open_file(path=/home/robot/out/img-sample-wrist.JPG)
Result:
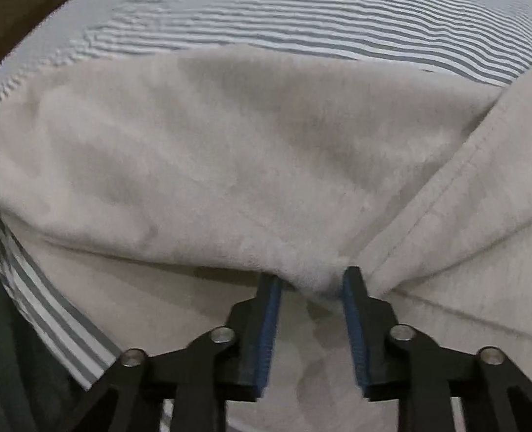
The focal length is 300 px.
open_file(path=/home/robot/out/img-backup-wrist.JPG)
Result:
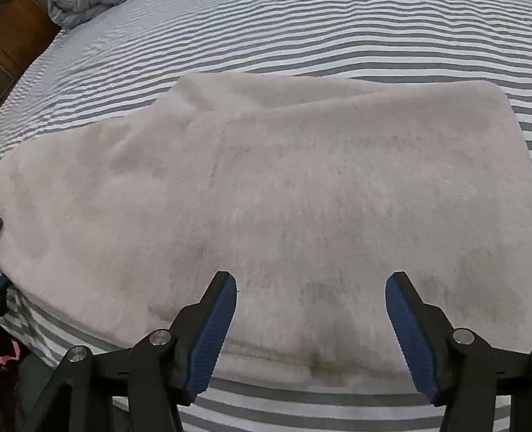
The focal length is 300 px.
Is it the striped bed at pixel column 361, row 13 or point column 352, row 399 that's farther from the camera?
the striped bed at pixel column 361, row 13
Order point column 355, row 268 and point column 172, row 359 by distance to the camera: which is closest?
point column 172, row 359
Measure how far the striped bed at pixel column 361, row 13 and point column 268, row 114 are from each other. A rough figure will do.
approximately 18 centimetres
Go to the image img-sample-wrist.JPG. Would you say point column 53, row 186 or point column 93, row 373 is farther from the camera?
point column 53, row 186
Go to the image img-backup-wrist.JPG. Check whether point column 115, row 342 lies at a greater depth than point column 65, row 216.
no
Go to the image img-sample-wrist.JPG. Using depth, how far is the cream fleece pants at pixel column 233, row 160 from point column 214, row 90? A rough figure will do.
approximately 6 centimetres
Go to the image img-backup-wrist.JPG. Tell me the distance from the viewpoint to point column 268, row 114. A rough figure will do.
approximately 23 centimetres
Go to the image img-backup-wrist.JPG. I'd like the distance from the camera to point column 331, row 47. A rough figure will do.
approximately 25 centimetres
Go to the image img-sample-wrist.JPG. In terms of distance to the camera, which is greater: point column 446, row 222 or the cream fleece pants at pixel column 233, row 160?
the cream fleece pants at pixel column 233, row 160
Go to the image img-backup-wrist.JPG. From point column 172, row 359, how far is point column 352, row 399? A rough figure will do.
approximately 11 centimetres
